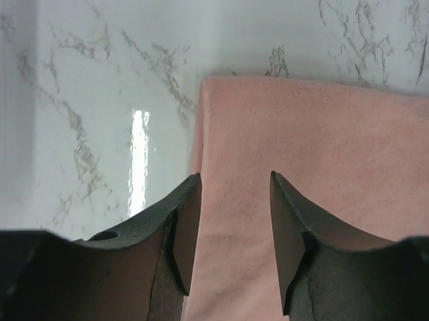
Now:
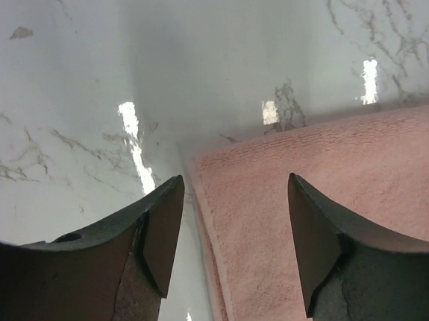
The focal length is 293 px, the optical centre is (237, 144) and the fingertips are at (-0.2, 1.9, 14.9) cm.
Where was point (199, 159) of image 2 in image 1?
[210, 80]
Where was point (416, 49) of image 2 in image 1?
[374, 51]
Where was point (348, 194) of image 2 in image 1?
[308, 139]
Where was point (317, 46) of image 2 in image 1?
[306, 28]
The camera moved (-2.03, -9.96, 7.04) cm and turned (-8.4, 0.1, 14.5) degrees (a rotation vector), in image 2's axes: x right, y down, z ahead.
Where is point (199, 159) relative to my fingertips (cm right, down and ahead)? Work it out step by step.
Same point in image 1: (210, 80)
Lens distortion: small
Corrected for the turn = (210, 80) rotated by (8.4, -0.1, -14.5) degrees = (187, 43)
Disparity in y = 43 - 159 = -116 px
Pixels from centre = 43 - 144 = -101 px
Depth = (focal length × move down - pixels from centre × move ahead) / disparity = (293 × (-9.96) - (-101) × 7.04) / (-116) = (-2918.28 - (-711.04)) / (-116) = -2207.24 / (-116) = 19.0 cm
Right of the camera = (x - centre x) × depth / focal length = (199 - 237) × 19.0 / 293 = -2.5 cm
Down from the camera = (y - centre y) × depth / focal length = (159 - 144) × 19.0 / 293 = 1.0 cm
Offset = (right, down, depth) - fingertips = (-2.5, 1.0, 19.0) - (-0.2, 1.9, 14.9) = (-2.3, -0.9, 4.1) cm
Would the fingertips close on that exact spot? no
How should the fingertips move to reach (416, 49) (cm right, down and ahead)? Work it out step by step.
Same point in image 1: (374, 51)
Lens distortion: small
Corrected for the turn = (374, 51) rotated by (8.4, -0.1, -14.5) degrees = (348, -33)
Disparity in y = -33 - 49 = -82 px
Pixels from centre = -33 - 144 = -177 px
Depth = (focal length × move down - pixels from centre × move ahead) / disparity = (293 × (-9.96) - (-177) × 7.04) / (-82) = (-2918.28 - (-1246.08)) / (-82) = -1672.2 / (-82) = 20.4 cm
Right of the camera ≈ 12.6 cm
Down from the camera ≈ -6.7 cm
Offset = (right, down, depth) - fingertips = (12.6, -6.7, 20.4) - (-0.2, 1.9, 14.9) = (12.8, -8.6, 5.5) cm
Would the fingertips close on that exact spot? no
